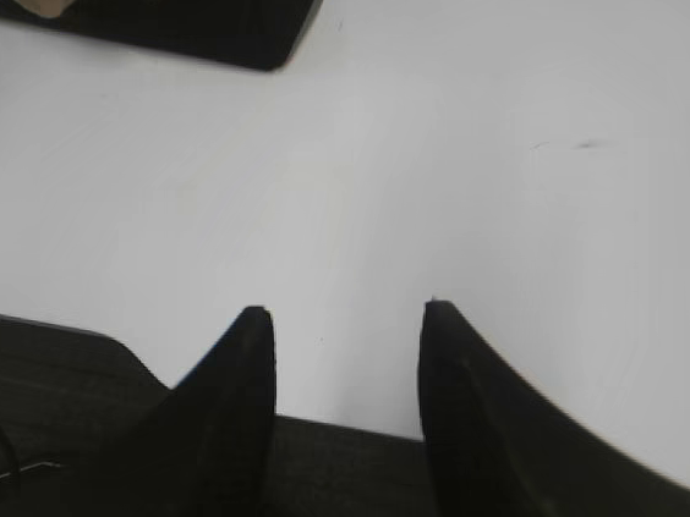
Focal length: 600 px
The direct distance between the tabletop at (109, 249) and pixel (119, 276) works out to 17 millimeters.
Judging by eye, pixel (474, 359) is 96 millimeters from the camera.
From the viewpoint of this photo, pixel (475, 89) is 366 millimeters away.
From where the picture was taken, the tabletop at (109, 249) is about 339 millimeters away.
Along the camera's viewing axis, pixel (104, 296) is 331 millimeters out.
Between pixel (524, 117) and pixel (231, 385), the one closer to the camera is pixel (231, 385).
